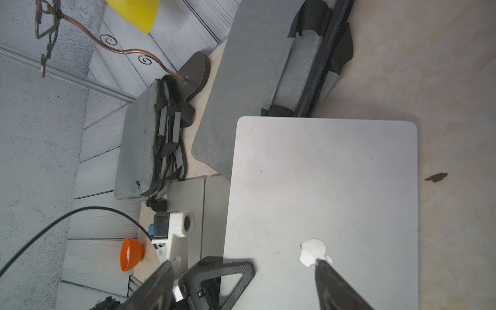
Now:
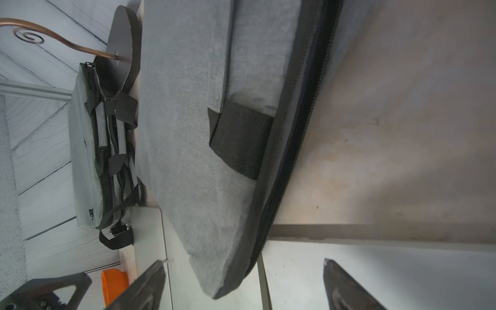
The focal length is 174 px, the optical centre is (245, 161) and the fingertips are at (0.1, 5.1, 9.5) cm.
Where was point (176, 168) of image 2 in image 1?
[233, 143]
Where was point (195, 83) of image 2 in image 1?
[255, 98]
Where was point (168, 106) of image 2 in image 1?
[233, 109]
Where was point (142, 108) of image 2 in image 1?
[208, 111]
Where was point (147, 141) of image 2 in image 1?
[209, 131]
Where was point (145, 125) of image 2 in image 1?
[209, 121]
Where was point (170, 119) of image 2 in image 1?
[232, 117]
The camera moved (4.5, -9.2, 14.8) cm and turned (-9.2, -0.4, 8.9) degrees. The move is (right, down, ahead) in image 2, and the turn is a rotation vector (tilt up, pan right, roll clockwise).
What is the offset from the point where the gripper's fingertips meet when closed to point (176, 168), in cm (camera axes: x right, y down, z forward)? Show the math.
In image 1: (233, 143)
Lens distortion: small
With the camera's turn undone = (233, 143) rotated by (9.2, 0.4, -8.9) degrees = (229, 116)
Disparity in x = 229 - 176 = 53 px
Pixels from centre = 229 - 245 = -16 px
Depth = (focal length · move right - pixels from centre · move ahead) / disparity = (174 · 4.5 - (-16) · 14.8) / 53 = (783 - (-236.8)) / 53 = 1019.8 / 53 = 19.2 cm
Right of the camera = (x - centre x) · depth / focal length = (176 - 245) · 19.2 / 174 = -7.6 cm
Down from the camera = (y - centre y) · depth / focal length = (168 - 161) · 19.2 / 174 = 0.8 cm
From the fingertips = (right, down, depth) - fingertips = (-7.6, 0.8, 19.2) - (0.1, 5.1, 9.5) = (-7.7, -4.3, 9.7) cm
Between the fingers? no
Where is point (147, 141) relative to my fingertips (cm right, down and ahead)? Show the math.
In image 1: (209, 131)
Lens distortion: small
With the camera's turn undone = (209, 131) rotated by (9.2, 0.4, -8.9) degrees = (202, 108)
Disparity in x = 202 - 147 = 55 px
Pixels from centre = 202 - 245 = -43 px
Depth = (focal length · move right - pixels from centre · move ahead) / disparity = (174 · 4.5 - (-43) · 14.8) / 55 = (783 - (-636.4)) / 55 = 1419.4 / 55 = 25.8 cm
Right of the camera ≈ -14.6 cm
Down from the camera ≈ -2.7 cm
From the fingertips = (right, down, depth) - fingertips = (-14.6, -2.7, 25.8) - (0.1, 5.1, 9.5) = (-14.7, -7.8, 16.3) cm
Between the fingers? no
